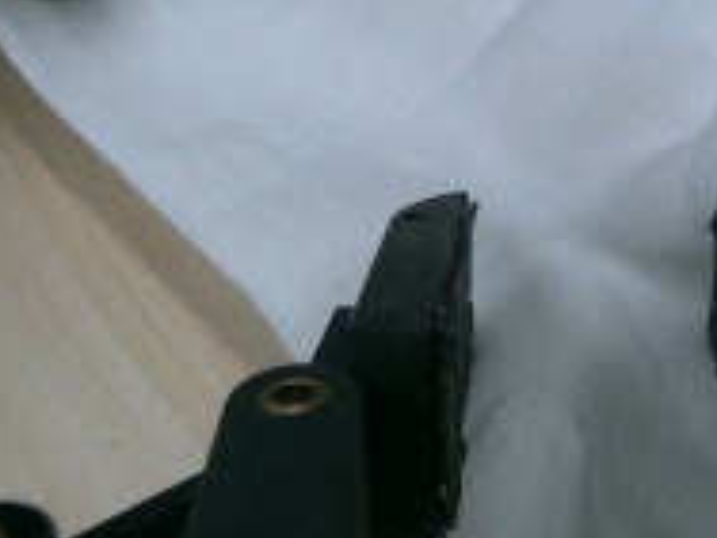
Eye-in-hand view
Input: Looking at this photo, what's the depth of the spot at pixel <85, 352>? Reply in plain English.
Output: Close to 13.8 cm.
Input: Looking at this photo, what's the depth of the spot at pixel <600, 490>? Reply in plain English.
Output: Close to 8.9 cm.
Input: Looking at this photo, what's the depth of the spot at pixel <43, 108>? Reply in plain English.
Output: Close to 16.3 cm.
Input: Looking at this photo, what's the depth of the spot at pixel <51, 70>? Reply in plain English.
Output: Close to 15.7 cm.
